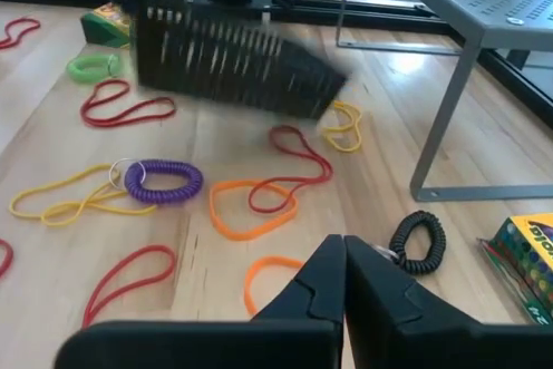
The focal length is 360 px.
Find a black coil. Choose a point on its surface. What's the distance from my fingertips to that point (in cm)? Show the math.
Where the fingertips would meet: at (348, 250), depth: about 10.9 cm
Black coil: at (419, 216), depth: about 26.3 cm
Forward = object depth - fingertip depth = 26.3 - 10.9 = 15.4 cm
Right of the fingertips: about 6.6 cm
Down from the fingertips: about 0.2 cm
Distance = sqrt(forward^2 + right^2 + down^2) = sqrt(15.4^2 + 6.6^2 + 0.2^2) = 16.8 cm
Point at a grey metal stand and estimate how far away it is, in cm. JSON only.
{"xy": [484, 10], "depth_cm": 22.1}
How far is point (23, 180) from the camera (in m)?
0.252
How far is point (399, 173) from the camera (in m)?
0.312
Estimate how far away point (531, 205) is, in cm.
30.3
